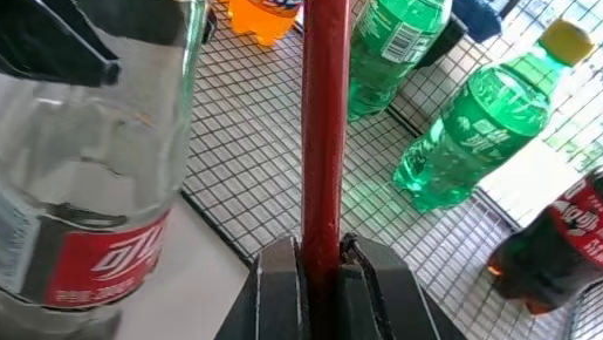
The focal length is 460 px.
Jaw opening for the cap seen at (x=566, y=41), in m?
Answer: About 0.029 m across.
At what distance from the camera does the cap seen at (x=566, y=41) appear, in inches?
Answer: 10.9 in, roughly.
